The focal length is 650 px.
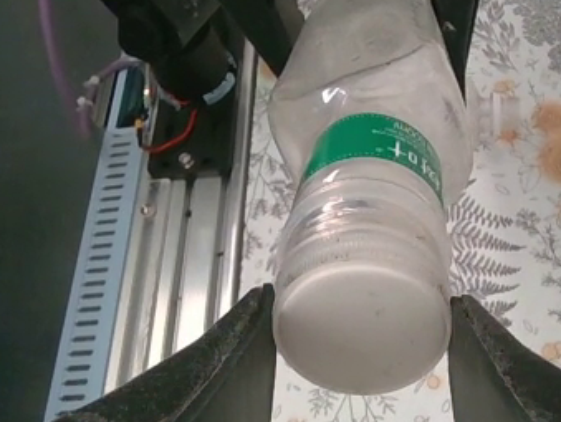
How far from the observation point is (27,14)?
0.717 m

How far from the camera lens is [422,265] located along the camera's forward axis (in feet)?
0.436

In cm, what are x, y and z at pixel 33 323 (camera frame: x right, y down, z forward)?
(-18.4, 8.6, 52.0)

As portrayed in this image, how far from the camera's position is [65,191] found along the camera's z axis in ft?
1.905

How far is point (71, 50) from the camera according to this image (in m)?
0.674

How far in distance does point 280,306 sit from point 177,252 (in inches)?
15.52

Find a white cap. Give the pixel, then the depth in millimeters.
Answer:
(358,318), 133 millimeters

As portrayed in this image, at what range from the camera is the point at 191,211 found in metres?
0.540

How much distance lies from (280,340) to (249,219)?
1.258ft

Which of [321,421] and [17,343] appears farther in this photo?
[17,343]

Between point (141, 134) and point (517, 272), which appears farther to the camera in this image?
point (141, 134)

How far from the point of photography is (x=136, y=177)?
0.569 metres

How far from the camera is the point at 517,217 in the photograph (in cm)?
46.2

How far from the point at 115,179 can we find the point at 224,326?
473mm

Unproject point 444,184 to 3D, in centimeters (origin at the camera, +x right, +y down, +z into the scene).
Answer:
(4.8, -0.8, 18.7)

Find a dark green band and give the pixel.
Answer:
[376,149]

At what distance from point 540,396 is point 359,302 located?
0.170 ft

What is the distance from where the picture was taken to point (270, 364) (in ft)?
0.461

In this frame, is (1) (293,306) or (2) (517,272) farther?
(2) (517,272)
